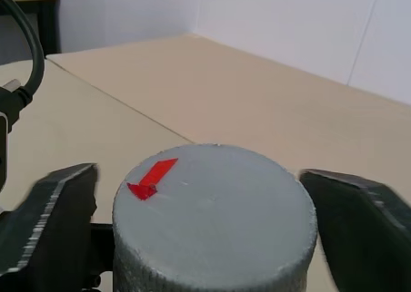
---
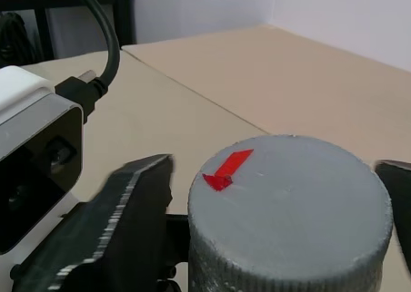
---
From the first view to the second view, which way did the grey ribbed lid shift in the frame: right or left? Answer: right
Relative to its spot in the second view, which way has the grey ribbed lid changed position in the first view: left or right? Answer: left
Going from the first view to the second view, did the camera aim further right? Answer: no
